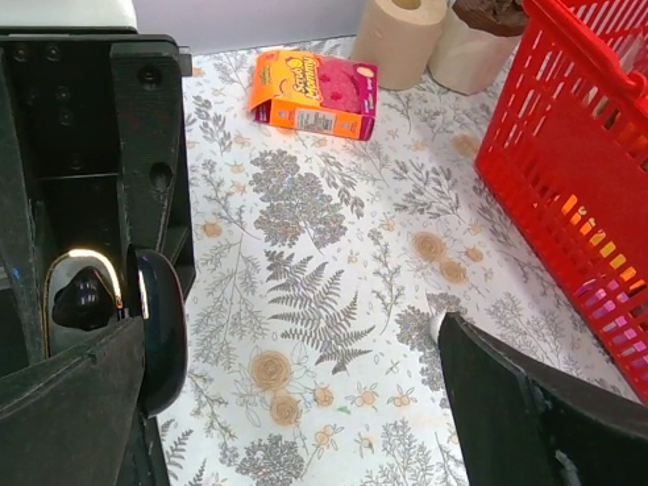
Is the spot at (125, 285) farther from the camera than the spot at (268, 115)?

no

How far off is the spot at (460, 461) from whoever took this picture? Answer in a sentence.

The camera is 481 mm from the spot at (460, 461).

How much distance separates the camera from the spot at (282, 315)? Answer in a sentence.

I'd estimate 533 mm.

